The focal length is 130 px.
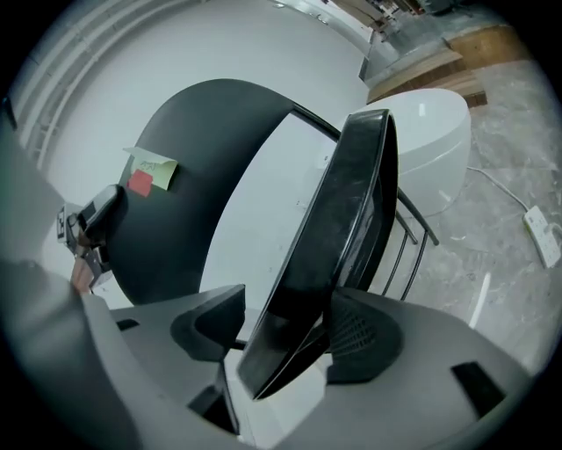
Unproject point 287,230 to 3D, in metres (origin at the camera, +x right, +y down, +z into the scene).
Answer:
(0.035, 0.050, 0.776)

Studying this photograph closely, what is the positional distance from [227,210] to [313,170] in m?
0.57

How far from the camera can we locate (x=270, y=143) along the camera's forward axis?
69.9 cm

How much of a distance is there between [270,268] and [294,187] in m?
0.50

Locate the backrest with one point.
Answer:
[203,159]

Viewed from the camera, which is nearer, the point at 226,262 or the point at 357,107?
the point at 226,262

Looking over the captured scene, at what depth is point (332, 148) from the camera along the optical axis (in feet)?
1.69

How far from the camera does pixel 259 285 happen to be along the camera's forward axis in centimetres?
73.8

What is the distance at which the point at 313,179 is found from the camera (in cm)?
80.4

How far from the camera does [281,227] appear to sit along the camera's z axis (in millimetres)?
763

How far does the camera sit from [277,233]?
759 mm

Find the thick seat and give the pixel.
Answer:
(350,193)

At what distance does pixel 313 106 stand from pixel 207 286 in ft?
4.50

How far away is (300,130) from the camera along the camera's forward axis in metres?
0.75

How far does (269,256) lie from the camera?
751 millimetres

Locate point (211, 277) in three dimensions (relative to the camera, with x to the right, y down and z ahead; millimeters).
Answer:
(-386, 301, 644)

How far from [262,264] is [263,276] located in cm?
7.5
